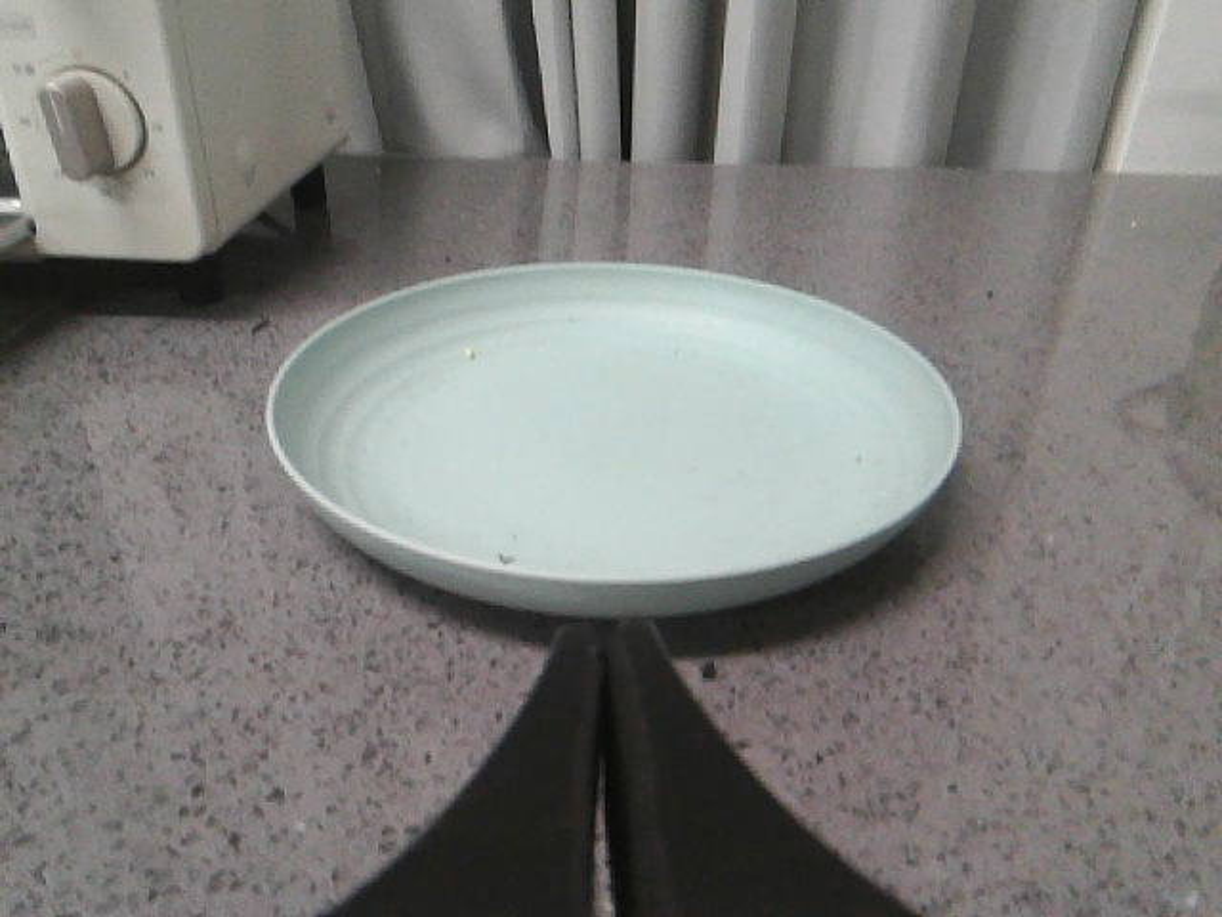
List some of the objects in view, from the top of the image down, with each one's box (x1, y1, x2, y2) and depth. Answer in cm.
1. white curtain: [349, 0, 1138, 170]; 63.0 cm
2. white toaster oven: [0, 0, 346, 262]; 32.9 cm
3. light green plate: [267, 264, 960, 617]; 29.4 cm

